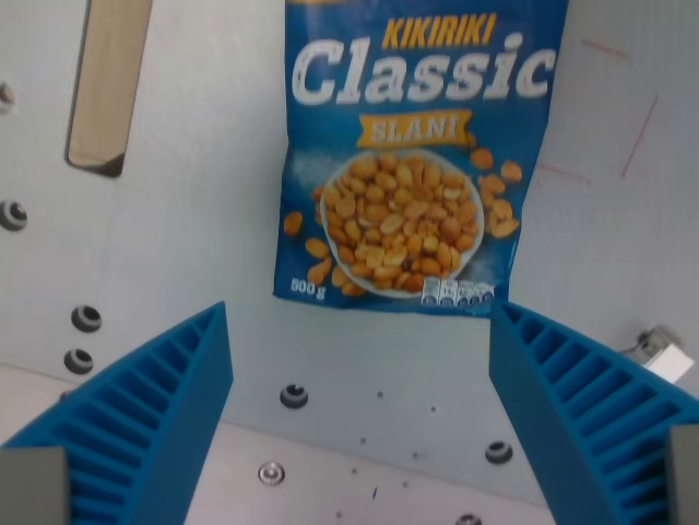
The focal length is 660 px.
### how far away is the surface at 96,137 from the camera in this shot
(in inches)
14.4in

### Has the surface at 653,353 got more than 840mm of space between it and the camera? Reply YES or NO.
NO

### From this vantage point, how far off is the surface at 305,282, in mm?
373mm

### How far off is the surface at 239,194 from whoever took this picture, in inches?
14.9in

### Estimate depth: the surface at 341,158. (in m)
0.339m

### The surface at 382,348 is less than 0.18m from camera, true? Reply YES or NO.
NO

